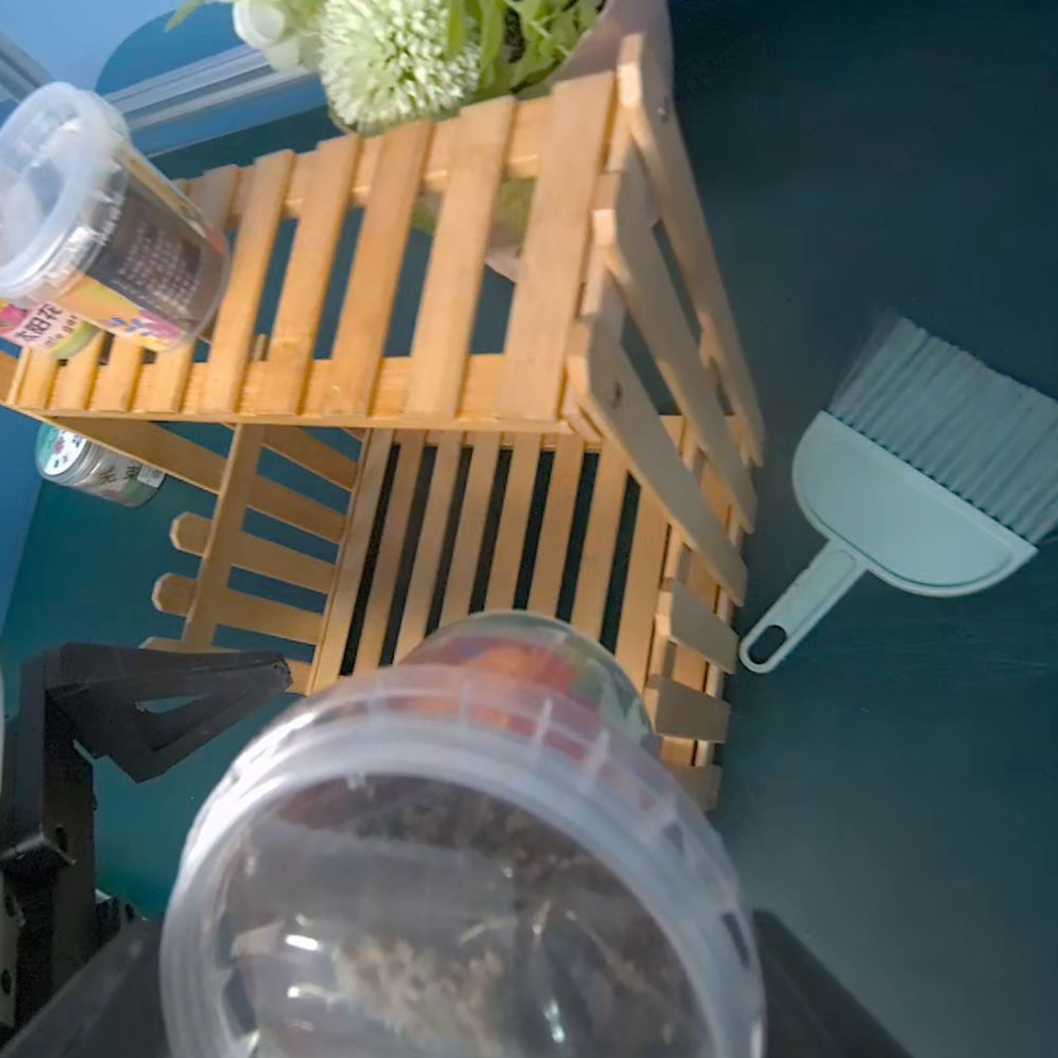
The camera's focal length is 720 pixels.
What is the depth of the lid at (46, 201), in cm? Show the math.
Actual span ~ 6.7 cm
Edges: (21, 301), (75, 87)
Apparent span = sqrt((75 - 21)**2 + (301 - 87)**2) = 221 px
Distance = focal length * actual span / apparent span = 720 * 6.7 / 221 = 21.8 cm
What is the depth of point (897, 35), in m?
0.448
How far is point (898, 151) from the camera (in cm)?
43.3
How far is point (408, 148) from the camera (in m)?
0.243
